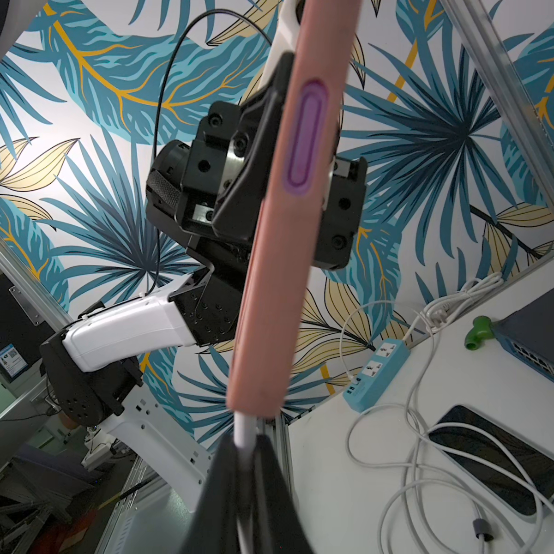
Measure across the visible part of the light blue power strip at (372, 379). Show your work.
Physical span: about 16.3 cm
Edges: (351, 407), (403, 342)
Apparent span = sqrt((403 - 351)^2 + (407 - 342)^2) = 83 px
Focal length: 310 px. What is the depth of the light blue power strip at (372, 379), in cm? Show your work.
Depth = focal length * physical span / apparent span = 310 * 16.3 / 83 = 60.9 cm
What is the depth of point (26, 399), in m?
0.81
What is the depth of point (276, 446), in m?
0.68
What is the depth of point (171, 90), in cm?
61.5
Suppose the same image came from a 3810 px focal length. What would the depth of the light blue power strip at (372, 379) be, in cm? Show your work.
Depth = focal length * physical span / apparent span = 3810 * 16.3 / 83 = 748.2 cm
